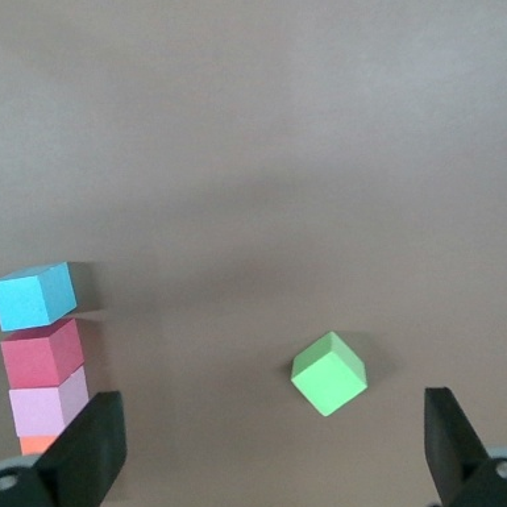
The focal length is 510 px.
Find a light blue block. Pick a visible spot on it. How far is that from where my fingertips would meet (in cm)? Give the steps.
Where the fingertips would meet: pixel (276, 395), depth ≈ 16.4 cm
Light blue block: pixel (33, 296), depth ≈ 56.7 cm
Forward = object depth - fingertip depth = 56.7 - 16.4 = 40.3 cm
Right of the fingertips ≈ -29.8 cm
Down from the fingertips ≈ 3.7 cm
Straight-line distance = √(forward² + right² + down²) = √(40.3² + (-29.8)² + 3.7²) = 50.3 cm
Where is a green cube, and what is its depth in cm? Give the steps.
Pixel: (328, 373)
Edges: (308, 346), (349, 400)
Size in the image = √((349 - 308)² + (400 - 346)²) = 68 px
Physical size ≈ 7.6 cm
Distance from the camera = focal length · physical size / size in the image = 510 · 7.6 / 68 = 57.0 cm
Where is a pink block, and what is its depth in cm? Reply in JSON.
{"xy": [45, 411], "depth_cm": 58.7}
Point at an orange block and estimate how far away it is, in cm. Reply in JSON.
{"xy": [30, 444], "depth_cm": 59.7}
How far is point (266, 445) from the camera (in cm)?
64.8
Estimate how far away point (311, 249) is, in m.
0.603
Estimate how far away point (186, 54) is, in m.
0.573
